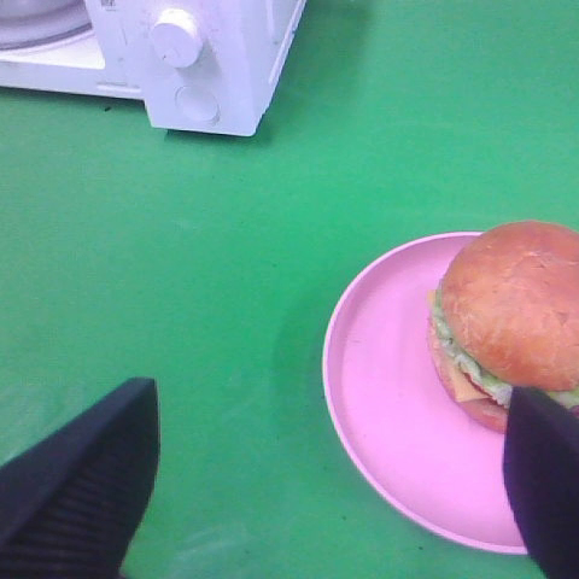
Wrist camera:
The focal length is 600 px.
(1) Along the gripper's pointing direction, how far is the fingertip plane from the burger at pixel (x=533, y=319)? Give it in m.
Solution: approx. 0.155 m
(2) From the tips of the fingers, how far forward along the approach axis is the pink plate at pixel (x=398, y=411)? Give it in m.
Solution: approx. 0.193 m
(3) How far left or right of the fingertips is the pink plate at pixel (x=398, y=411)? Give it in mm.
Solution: 38 mm right
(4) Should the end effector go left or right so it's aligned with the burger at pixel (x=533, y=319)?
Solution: right
